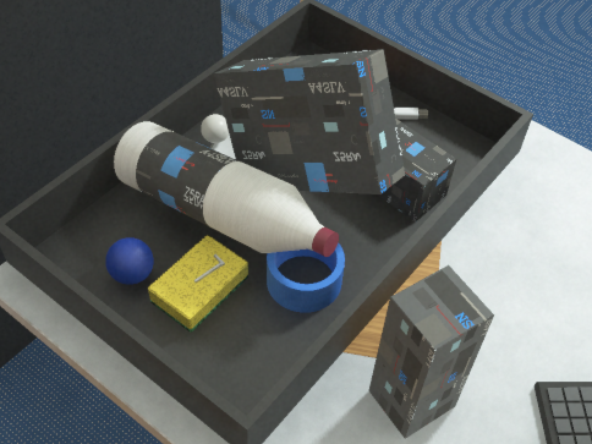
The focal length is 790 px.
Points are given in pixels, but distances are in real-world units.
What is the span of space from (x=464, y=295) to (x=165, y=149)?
422 mm

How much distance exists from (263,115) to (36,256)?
31.3cm

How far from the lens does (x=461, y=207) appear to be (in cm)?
103.5

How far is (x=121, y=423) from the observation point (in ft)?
4.97

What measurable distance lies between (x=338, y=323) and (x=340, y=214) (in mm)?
225

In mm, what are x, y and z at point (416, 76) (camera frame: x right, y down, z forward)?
(180, -217, 1177)

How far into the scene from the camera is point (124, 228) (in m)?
1.03

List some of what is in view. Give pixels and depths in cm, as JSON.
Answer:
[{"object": "box", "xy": [427, 349], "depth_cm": 72.7}, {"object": "bottle", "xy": [219, 191], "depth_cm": 92.3}, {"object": "ball", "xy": [214, 129], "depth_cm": 107.9}]

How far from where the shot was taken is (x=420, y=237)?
0.95m

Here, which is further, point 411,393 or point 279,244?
point 279,244

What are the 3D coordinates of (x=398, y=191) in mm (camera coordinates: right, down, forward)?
(135, -40, 1044)

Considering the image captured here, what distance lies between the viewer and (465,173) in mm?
1115

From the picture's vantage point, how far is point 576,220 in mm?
1071

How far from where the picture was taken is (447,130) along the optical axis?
1.17 m

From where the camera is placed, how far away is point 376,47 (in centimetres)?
119.5

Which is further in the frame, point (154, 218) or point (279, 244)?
point (154, 218)

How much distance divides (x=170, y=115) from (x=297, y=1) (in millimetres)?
1372

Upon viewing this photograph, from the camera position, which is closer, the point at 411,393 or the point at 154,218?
the point at 411,393
